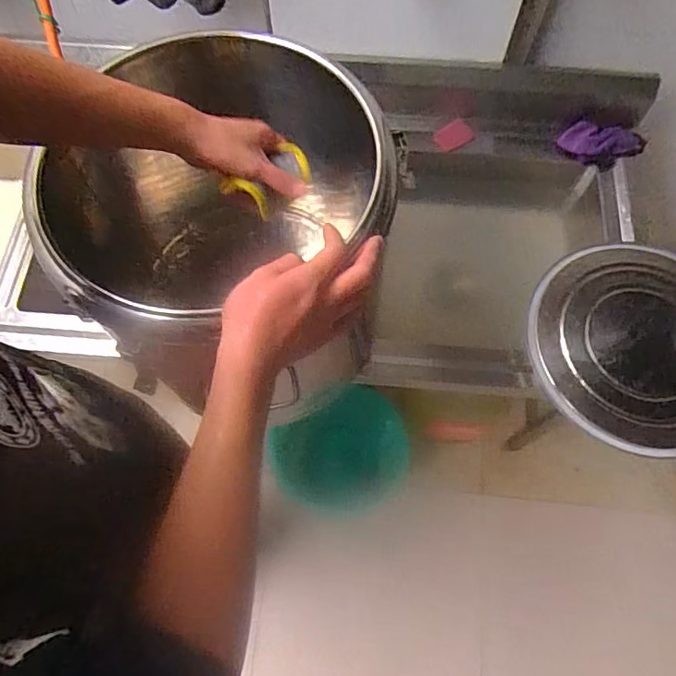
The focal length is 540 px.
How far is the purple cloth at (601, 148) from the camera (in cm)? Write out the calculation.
Endpoints: (563, 131), (640, 154)
Actual span: about 15.9 cm
Span in the image = sqrt((640 - 563)^2 + (154 - 131)^2) = 80 px
Distance from the camera = focal length * actual span / span in the image = 540 * 15.9 / 80 = 107.3 cm
